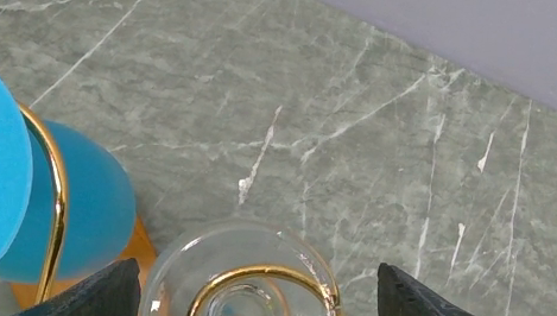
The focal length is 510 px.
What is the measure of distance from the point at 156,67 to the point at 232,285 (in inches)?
15.29

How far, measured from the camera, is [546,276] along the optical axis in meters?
0.536

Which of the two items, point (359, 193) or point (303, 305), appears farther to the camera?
point (359, 193)

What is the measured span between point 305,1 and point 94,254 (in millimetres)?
375

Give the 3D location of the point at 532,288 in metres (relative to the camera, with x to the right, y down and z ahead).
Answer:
(0.270, 0.138, 0.531)

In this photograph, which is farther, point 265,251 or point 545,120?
point 545,120

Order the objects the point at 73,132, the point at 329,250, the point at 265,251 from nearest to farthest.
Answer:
the point at 265,251 → the point at 73,132 → the point at 329,250

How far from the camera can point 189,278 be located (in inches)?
5.59

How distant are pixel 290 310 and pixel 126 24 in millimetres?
420

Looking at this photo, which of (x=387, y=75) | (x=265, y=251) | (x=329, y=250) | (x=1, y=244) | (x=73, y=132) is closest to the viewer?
(x=1, y=244)

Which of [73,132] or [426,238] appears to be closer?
[73,132]

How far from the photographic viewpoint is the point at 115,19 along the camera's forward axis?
1.636 ft

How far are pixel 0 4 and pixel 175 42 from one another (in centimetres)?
15.9

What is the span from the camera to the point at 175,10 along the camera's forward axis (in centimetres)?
51.1

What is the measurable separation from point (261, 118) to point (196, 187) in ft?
0.305

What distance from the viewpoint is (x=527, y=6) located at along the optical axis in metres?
0.453

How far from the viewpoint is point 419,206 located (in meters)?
0.523

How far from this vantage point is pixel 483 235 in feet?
1.740

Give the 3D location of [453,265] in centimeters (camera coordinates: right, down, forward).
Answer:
(18.0, 11.1, 51.8)

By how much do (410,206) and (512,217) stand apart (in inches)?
4.61

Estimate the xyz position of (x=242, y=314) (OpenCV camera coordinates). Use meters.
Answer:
(-0.010, 0.044, 0.142)

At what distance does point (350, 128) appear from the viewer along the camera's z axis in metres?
0.523

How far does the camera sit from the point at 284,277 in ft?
0.480
